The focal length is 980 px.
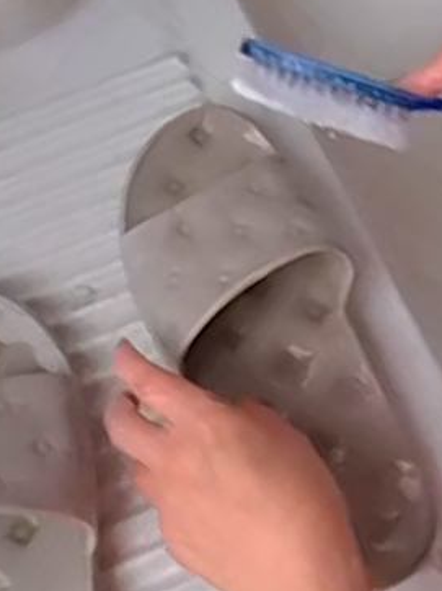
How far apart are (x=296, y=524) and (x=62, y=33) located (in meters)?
0.364

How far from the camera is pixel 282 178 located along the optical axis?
505 millimetres

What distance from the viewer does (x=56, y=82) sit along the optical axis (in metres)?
0.592

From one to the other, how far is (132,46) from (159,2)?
0.125ft

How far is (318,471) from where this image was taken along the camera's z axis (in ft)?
1.370

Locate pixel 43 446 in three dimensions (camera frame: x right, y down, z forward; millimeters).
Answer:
(-84, 71, 460)

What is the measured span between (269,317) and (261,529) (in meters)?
0.149

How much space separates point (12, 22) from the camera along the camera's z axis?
57.8cm

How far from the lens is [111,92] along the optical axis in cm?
58.7

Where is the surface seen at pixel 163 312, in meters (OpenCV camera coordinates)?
(-0.029, 0.008, 0.492)

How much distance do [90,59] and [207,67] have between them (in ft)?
0.242

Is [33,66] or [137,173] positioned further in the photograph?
[33,66]

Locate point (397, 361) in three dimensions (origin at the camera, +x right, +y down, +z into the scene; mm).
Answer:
(92, 34, 525)

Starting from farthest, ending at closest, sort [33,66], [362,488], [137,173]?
[33,66] > [137,173] > [362,488]

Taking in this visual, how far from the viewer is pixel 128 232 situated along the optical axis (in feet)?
1.708

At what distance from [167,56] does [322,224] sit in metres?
0.178

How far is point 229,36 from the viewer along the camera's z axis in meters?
0.610

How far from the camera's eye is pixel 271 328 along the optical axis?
1.691 feet

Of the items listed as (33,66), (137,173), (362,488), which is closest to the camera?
(362,488)

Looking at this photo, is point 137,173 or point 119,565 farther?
point 137,173

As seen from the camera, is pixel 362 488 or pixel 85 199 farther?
pixel 85 199

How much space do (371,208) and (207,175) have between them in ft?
0.526

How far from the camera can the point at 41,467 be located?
1.490 ft
